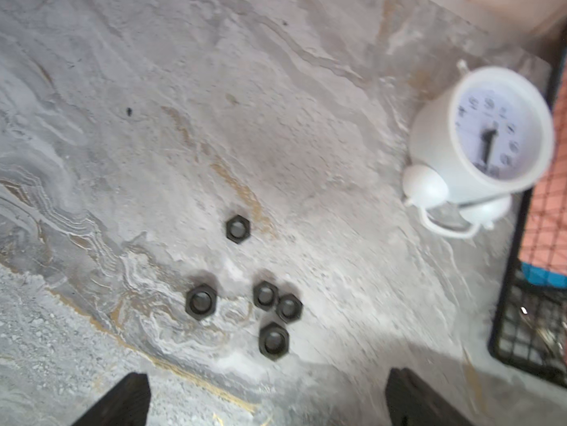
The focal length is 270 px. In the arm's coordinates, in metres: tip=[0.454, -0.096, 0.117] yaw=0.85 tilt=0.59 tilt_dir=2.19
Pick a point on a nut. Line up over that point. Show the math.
Nut: pixel (274, 335)
Where the gripper would land: (247, 315)
Gap right in the picture ≈ 0.019 m
Gap up in the picture ≈ -0.013 m
Picture right, in the arm's axes = (cos(yaw), sin(yaw)) = (cos(0.85), sin(0.85)) = (0.660, 0.751)
Picture up, in the arm's axes = (-sin(yaw), cos(yaw)) = (-0.751, 0.660)
Move = gap right × picture right + gap up × picture up = 0.019 × (0.660, 0.751) + (-0.013) × (-0.751, 0.660) = (0.022, 0.006) m
New position = tip + move = (0.454, -0.096) + (0.022, 0.006) = (0.476, -0.090) m
Length of the move = √(0.022² + 0.006²) = 0.023 m
Already lined up (within 0.02 m)? 0.023 ≥ 0.02, so no
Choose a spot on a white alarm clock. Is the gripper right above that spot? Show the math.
White alarm clock: pixel (481, 133)
Where the gripper would land: (247, 315)
Gap right in the picture ≈ 0.171 m
Gap up in the picture ≈ 0.124 m
Picture right, in the arm's axes = (cos(yaw), sin(yaw)) = (cos(0.85), sin(0.85)) = (0.660, 0.751)
Picture up, in the arm's axes = (-sin(yaw), cos(yaw)) = (-0.751, 0.660)
Move = gap right × picture right + gap up × picture up = 0.171 × (0.660, 0.751) + 0.124 × (-0.751, 0.660) = (0.020, 0.210) m
New position = tip + move = (0.454, -0.096) + (0.020, 0.210) = (0.474, 0.114) m
Length of the move = √(0.020² + 0.210²) = 0.211 m
Lined up (within 0.02 m)? 0.211 ≥ 0.02, so no
